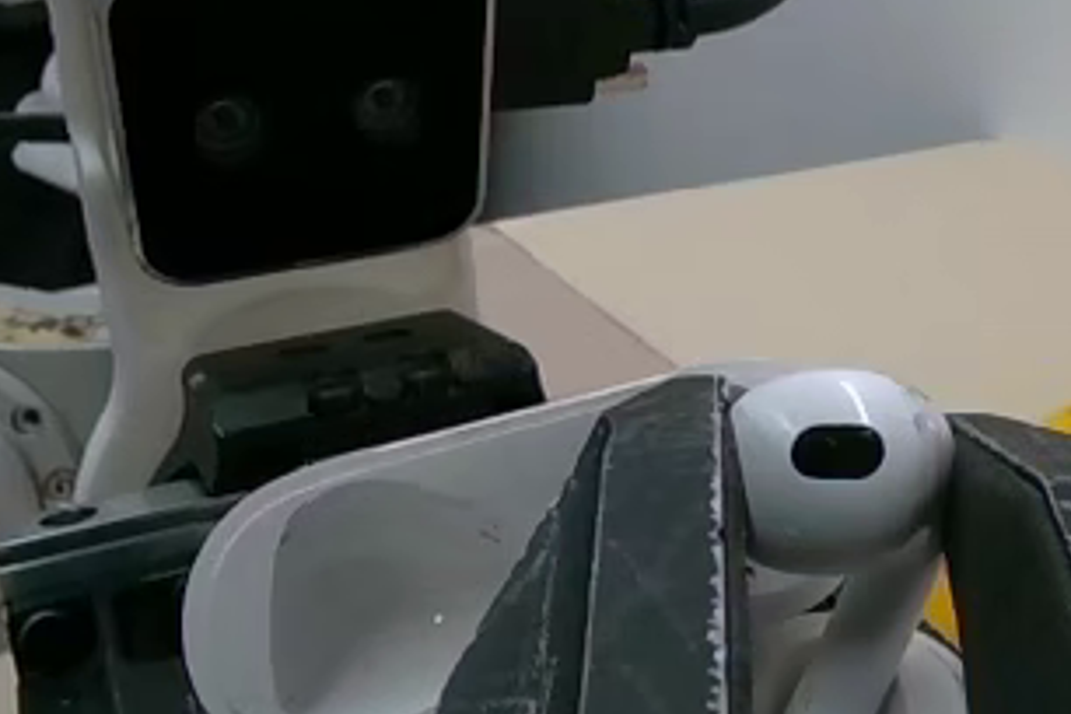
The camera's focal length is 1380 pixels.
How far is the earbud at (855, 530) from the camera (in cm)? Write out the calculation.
True span ≈ 2.5 cm
Endpoints: (832, 371), (881, 704)
Apparent span = sqrt((881 - 832)^2 + (704 - 371)^2) = 337 px
Depth = focal length * true span / apparent span = 1380 * 2.5 / 337 = 10.2 cm
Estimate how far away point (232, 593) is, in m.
0.109
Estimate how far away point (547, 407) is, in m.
0.121
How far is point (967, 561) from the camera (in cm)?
9.1
